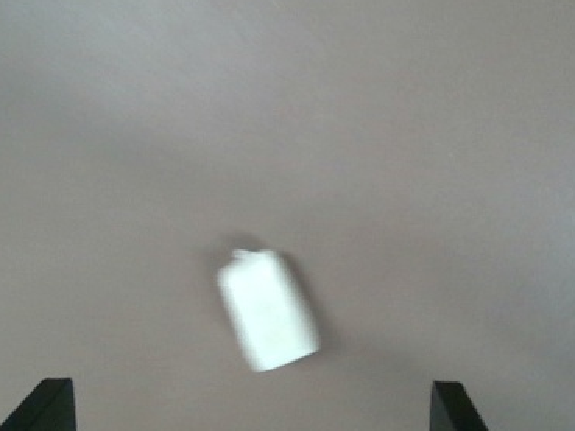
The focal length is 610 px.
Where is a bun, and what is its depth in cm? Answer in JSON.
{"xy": [270, 310], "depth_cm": 36.5}
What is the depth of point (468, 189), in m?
0.35
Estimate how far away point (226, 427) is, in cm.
37.9
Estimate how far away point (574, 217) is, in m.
0.35
